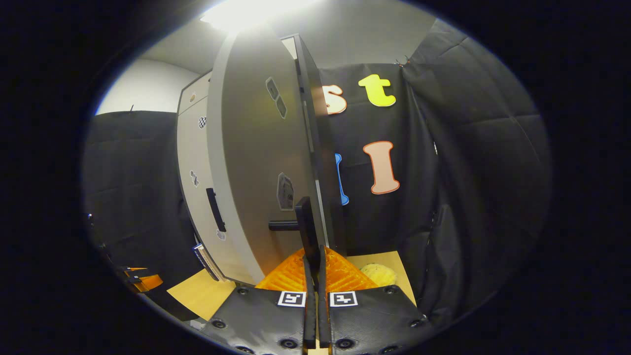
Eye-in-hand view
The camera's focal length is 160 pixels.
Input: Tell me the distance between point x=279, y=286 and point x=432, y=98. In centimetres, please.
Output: 99.9
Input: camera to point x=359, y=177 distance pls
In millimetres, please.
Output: 883
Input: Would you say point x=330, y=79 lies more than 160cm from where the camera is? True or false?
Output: False
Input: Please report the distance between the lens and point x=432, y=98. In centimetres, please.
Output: 56.8
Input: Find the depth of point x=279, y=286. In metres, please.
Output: 0.071
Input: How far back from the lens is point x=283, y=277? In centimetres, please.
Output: 8.0
